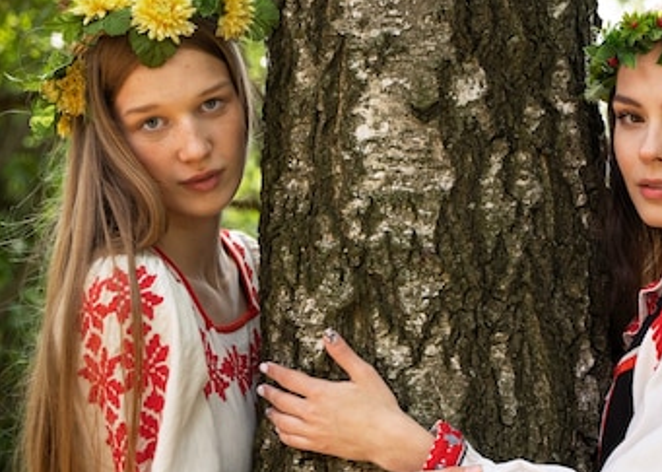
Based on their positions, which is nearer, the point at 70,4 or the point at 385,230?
the point at 385,230

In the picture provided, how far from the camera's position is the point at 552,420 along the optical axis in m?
2.09

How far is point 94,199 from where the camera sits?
7.66 ft

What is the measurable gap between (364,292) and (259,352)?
0.36 metres

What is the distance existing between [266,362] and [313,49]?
21.4 inches

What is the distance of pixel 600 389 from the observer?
2153 mm

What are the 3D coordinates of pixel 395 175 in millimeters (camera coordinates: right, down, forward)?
(106, -100, 2123)

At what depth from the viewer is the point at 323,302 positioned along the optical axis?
84.4 inches

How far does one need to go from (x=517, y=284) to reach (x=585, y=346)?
0.56 ft

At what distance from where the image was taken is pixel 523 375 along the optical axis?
2.09 m

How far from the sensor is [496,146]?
2136mm

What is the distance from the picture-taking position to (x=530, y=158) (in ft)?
7.07

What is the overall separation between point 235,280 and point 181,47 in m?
0.51

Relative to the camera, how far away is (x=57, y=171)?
2.91 meters

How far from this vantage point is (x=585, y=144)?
2238 mm

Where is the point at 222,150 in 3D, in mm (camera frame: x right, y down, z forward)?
(-200, -158, 2402)

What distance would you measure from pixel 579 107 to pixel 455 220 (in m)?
0.33

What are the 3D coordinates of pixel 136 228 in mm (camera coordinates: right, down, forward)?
(-343, -13, 2311)

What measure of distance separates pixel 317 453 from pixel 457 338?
0.30 m
